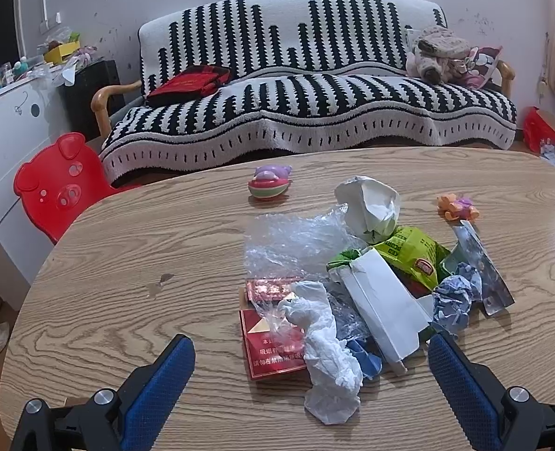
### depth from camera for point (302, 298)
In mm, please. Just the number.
205

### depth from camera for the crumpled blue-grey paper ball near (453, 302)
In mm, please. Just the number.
205

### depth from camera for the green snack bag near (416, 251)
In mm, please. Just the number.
261

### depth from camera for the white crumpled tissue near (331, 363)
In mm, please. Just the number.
181

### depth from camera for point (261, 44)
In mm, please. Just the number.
1181

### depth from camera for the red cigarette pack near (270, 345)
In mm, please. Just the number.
221

